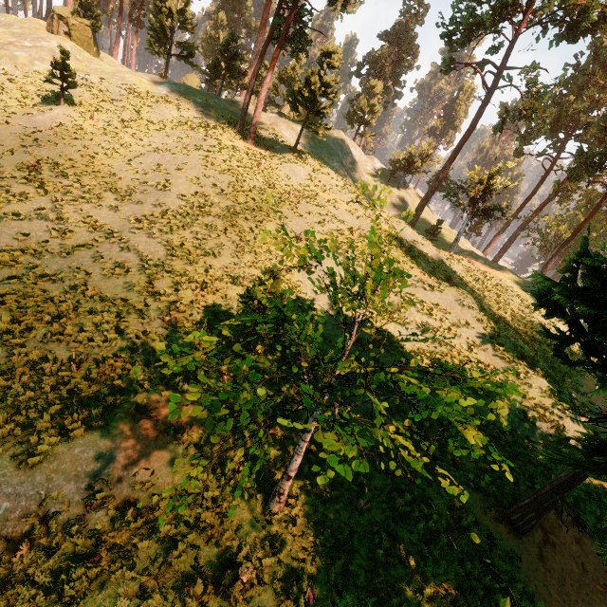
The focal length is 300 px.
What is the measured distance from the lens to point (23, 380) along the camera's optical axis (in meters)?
8.66

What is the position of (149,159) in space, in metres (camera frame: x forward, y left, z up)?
(20.39, 10.35, 9.65)

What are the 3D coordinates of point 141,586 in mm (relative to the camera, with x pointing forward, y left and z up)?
(6082, 3241, -5673)

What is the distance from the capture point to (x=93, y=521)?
6.86m

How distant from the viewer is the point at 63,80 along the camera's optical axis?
21922mm

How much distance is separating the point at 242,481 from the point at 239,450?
1.25 feet

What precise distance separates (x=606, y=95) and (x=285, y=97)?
140 feet

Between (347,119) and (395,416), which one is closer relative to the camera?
(395,416)

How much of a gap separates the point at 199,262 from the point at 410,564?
43.6ft

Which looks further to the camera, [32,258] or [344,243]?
[344,243]

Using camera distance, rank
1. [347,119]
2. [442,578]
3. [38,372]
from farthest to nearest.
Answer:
[347,119] → [38,372] → [442,578]

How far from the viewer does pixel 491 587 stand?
7219mm

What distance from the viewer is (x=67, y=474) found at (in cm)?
702

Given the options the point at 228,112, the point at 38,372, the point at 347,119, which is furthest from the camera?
the point at 347,119

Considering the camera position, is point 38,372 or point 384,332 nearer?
point 38,372

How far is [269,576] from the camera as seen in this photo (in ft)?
21.9

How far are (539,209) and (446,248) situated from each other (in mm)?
22704

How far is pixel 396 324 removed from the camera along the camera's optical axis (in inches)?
590

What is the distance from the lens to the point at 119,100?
86.6 feet

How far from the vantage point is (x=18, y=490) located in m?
6.61

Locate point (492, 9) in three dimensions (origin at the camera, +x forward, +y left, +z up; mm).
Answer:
(24953, -15557, 24134)

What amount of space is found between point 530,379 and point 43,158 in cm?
2978

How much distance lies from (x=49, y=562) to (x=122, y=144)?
79.2 ft
